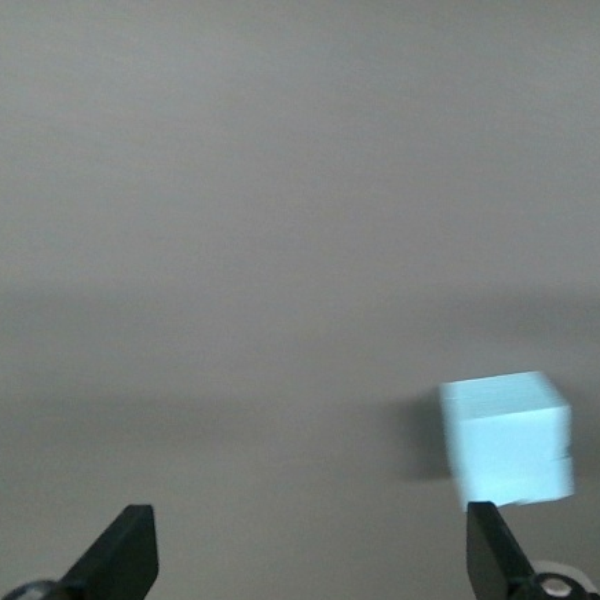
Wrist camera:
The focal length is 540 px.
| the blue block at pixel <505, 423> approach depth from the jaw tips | 14.0 cm. |
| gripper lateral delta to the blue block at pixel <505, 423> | Right 10.0 cm. |
